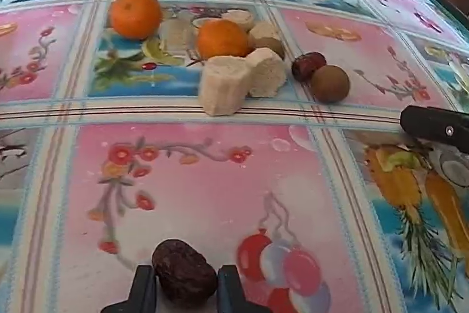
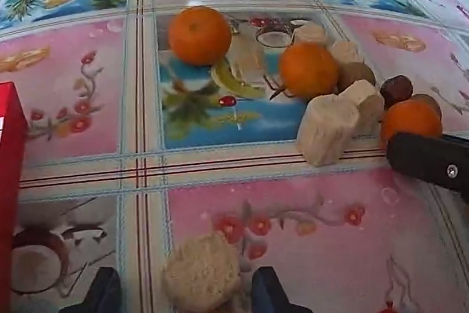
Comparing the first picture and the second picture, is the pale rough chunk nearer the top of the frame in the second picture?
no
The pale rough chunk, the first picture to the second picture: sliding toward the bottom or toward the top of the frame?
toward the bottom
